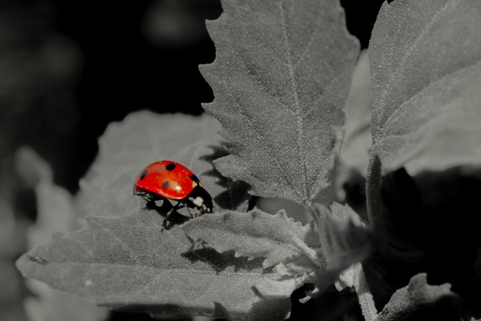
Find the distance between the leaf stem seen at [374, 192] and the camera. 3.1 inches, roughly.
